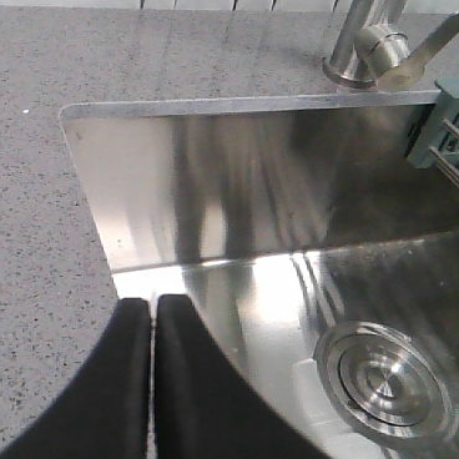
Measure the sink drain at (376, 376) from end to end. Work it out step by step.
True size ≈ 12.2 cm
Edge pixels: (346, 322), (412, 438)
Size in the image = sqrt((412 - 346)^2 + (438 - 322)^2) = 133 px
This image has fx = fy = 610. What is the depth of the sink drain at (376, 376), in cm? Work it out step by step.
Distance from the camera = focal length * true size / size in the image = 610 * 12.2 / 133 = 56.0 cm
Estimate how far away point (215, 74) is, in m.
0.577
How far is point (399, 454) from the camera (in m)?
0.533
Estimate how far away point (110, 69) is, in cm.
55.7
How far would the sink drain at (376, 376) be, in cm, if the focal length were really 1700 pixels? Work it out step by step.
Distance from the camera = focal length * true size / size in the image = 1700 * 12.2 / 133 = 155.9 cm
